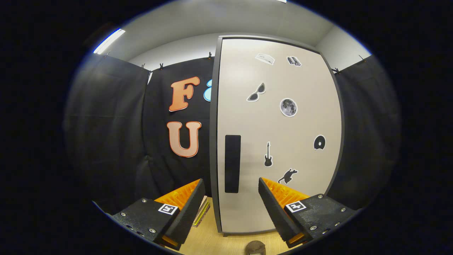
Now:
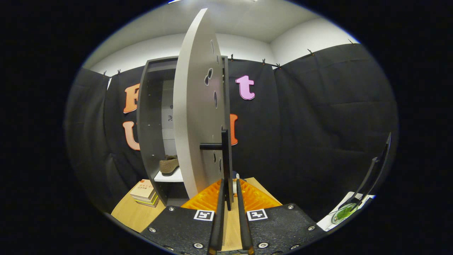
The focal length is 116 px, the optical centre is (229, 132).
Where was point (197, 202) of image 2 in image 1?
on the gripper
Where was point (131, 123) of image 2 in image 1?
[179, 124]
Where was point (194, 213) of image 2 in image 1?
on the gripper
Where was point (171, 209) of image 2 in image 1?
on the gripper
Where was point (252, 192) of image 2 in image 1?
on the gripper
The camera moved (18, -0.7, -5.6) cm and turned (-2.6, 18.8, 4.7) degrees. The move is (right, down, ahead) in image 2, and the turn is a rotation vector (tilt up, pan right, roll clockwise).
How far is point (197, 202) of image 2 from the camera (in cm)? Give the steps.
Match in image 1: it moves with the camera, so can't triangulate
Estimated depth ~ 8.5 cm
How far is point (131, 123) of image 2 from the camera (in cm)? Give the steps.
Match in image 1: (179, 124)
Lens distortion: too large to triangulate
Estimated depth ~ 72.5 cm
